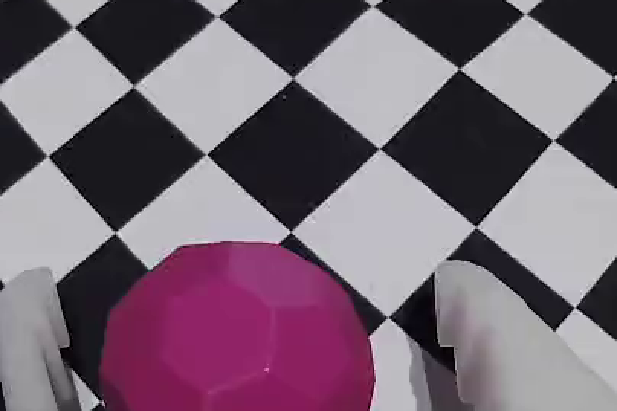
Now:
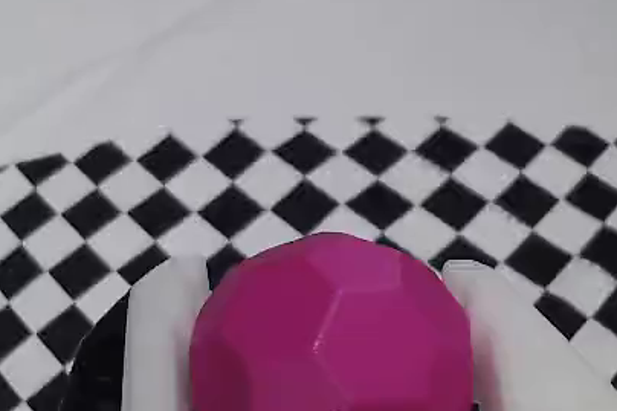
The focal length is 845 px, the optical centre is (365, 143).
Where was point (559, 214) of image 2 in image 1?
out of view
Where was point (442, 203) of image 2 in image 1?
[566, 14]
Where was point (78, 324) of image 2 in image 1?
out of view
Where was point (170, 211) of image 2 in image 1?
[28, 27]
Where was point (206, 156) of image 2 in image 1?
out of view
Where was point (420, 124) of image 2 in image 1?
out of view
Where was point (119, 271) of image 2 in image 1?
out of view
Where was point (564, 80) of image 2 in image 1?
out of view
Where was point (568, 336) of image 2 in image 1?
out of view
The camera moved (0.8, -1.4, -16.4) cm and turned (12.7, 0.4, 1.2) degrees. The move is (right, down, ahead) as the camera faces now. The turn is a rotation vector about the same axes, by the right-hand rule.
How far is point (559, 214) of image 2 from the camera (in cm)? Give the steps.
Match in image 1: out of view, so can't triangulate
Estimated depth ≈ 31.5 cm
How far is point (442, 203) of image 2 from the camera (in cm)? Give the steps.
Match in image 1: (566, 14)
Lens distortion: too large to triangulate
Estimated depth ≈ 31.9 cm
